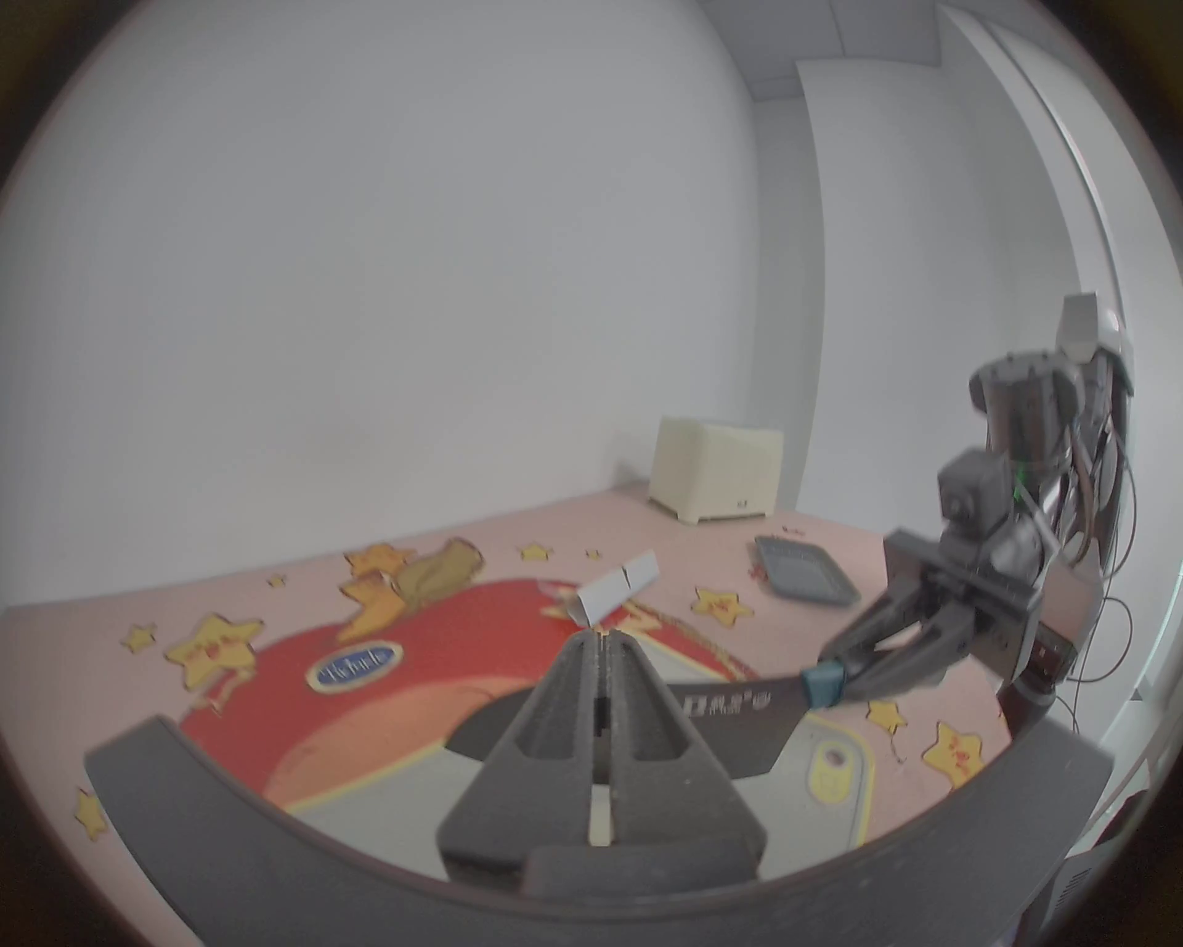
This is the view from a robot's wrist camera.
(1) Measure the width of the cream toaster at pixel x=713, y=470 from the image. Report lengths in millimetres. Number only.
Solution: 156
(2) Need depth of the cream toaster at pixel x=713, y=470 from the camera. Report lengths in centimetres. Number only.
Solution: 49.1
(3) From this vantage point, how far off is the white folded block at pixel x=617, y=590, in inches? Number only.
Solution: 10.6
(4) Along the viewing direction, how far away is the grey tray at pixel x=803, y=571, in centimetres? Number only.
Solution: 36.5
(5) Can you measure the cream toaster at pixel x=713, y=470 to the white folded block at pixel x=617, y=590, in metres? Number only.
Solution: 0.297
